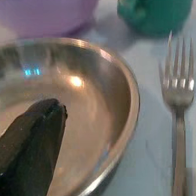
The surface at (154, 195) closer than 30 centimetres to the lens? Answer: Yes
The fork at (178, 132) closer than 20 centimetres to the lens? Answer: Yes
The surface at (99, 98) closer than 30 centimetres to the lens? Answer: Yes
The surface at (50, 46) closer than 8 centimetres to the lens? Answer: No
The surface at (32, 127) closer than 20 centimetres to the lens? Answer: Yes
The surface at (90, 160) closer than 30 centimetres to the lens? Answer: Yes
